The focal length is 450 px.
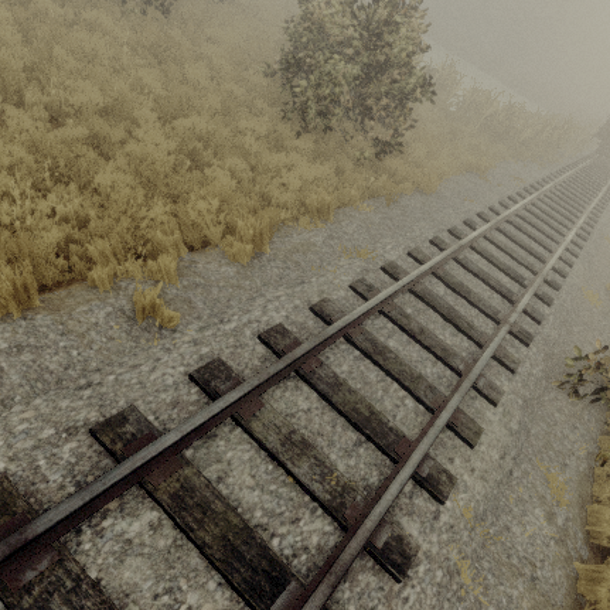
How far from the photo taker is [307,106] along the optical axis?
1025 centimetres

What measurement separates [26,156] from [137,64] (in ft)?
18.9

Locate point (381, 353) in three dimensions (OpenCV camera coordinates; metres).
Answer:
(0.92, 0.61, 5.45)

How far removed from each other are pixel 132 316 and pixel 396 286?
11.8ft

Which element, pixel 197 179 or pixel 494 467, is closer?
pixel 494 467

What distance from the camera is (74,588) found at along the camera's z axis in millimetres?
2497

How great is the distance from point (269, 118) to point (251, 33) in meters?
6.35

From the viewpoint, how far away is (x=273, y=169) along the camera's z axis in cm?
876

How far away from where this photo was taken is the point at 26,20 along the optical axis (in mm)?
9519

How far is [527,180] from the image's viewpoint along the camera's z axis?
16.5 metres

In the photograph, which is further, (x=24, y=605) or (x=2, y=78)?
(x=2, y=78)

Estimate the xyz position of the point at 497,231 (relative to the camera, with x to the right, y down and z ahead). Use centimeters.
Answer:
(452, -166, 1094)

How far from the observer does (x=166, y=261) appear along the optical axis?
5115mm

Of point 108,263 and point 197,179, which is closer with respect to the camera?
point 108,263

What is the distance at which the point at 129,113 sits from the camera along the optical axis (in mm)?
8430

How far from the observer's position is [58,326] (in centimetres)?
413

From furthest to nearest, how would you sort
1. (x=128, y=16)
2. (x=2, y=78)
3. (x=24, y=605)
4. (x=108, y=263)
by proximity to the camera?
(x=128, y=16) → (x=2, y=78) → (x=108, y=263) → (x=24, y=605)

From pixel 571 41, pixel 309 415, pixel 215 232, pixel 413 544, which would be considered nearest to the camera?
pixel 413 544

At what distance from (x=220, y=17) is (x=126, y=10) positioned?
415 cm

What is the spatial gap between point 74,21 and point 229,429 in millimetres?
11404

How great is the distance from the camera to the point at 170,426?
11.9 feet

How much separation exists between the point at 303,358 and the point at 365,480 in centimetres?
141

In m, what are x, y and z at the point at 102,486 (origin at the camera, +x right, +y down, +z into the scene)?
(-1.32, 1.19, 2.84)
